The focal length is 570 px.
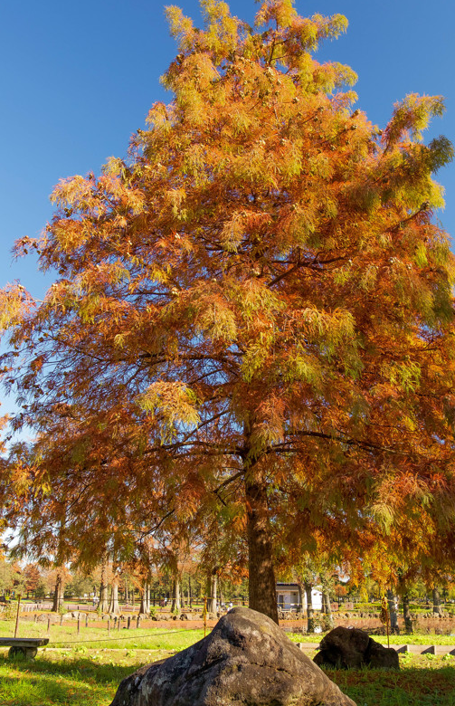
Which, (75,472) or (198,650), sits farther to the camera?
(75,472)

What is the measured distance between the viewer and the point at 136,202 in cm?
791

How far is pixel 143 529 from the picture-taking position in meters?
8.67

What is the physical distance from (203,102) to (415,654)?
1382 cm

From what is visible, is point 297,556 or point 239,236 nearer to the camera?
point 239,236

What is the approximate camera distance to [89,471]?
8.16 metres

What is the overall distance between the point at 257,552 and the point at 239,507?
755 mm

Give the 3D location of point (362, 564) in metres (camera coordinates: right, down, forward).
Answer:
(2.06, 3.23, 8.59)

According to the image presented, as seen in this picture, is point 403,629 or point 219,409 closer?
point 219,409

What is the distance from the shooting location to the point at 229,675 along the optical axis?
422 centimetres

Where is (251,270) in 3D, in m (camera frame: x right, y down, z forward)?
(0.33, -1.09, 7.61)

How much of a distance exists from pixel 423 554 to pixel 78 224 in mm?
6304

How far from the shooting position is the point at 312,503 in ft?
23.3

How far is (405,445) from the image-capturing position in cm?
742

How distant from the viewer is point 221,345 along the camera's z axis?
24.4 feet

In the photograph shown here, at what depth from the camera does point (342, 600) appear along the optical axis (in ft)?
172

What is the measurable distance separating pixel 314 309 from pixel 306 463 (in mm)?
2491

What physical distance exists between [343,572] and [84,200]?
6.87m

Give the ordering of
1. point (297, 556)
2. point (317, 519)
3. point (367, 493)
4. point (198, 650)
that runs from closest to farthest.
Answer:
point (198, 650) → point (367, 493) → point (317, 519) → point (297, 556)

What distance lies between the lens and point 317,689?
4.47 metres

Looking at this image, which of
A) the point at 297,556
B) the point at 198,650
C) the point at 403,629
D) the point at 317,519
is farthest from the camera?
the point at 403,629

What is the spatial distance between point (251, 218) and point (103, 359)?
277 centimetres

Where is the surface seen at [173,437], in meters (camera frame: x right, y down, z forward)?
(-0.63, 0.99, 6.68)
